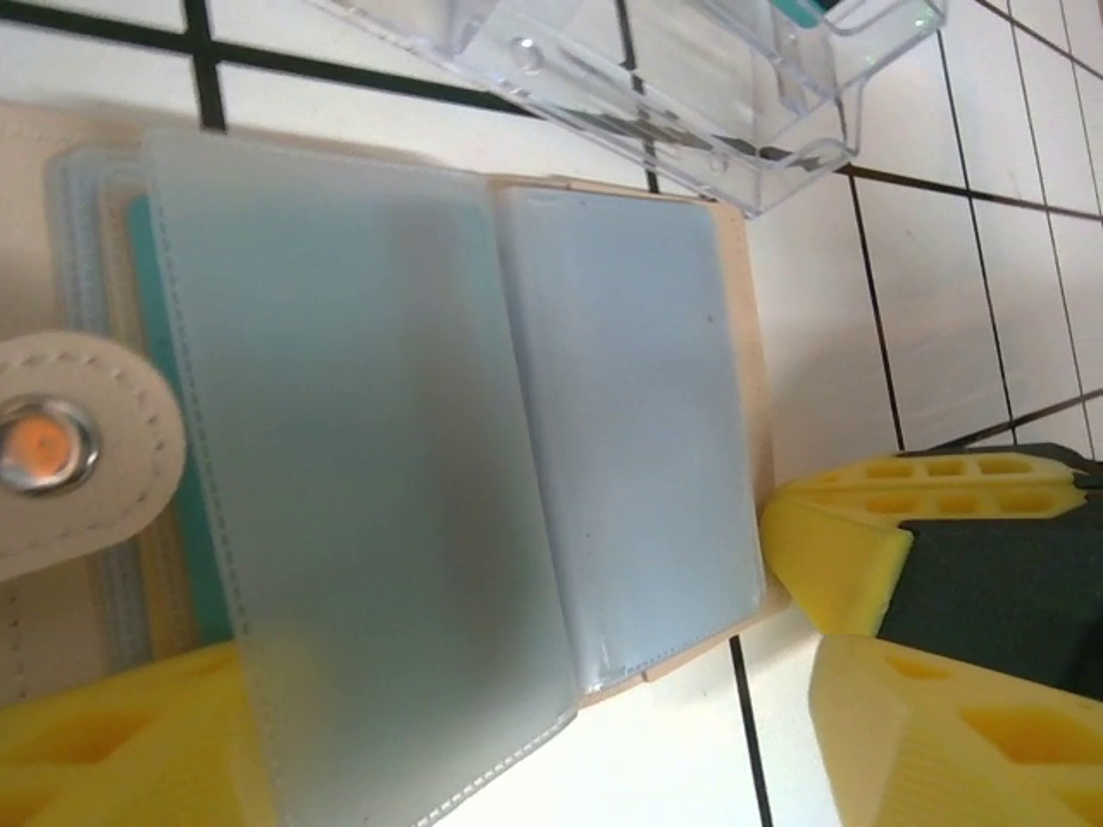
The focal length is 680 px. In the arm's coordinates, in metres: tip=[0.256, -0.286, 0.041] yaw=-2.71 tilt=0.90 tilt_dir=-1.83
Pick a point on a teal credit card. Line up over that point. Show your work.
Teal credit card: at (209, 598)
Going straight down, the gripper lands at: (487, 649)
Offset right in the image ~ -0.039 m
Offset up in the image ~ 0.009 m
Image right, in the arm's axes = (cos(yaw), sin(yaw)) = (cos(-2.71), sin(-2.71)) = (-0.908, -0.418)
Image up, in the arm's axes = (-sin(yaw), cos(yaw)) = (0.418, -0.908)
Move = offset right * image right + offset up * image up = -0.039 * (-0.908, -0.418) + 0.009 * (0.418, -0.908) = (0.039, 0.008) m
Goal = tip + move = (0.256, -0.286) + (0.039, 0.008) = (0.295, -0.278) m
Distance to move = sqrt(0.039**2 + 0.008**2) = 0.040 m
Already lined up (within 0.02 m)? 0.040 >= 0.02, so no
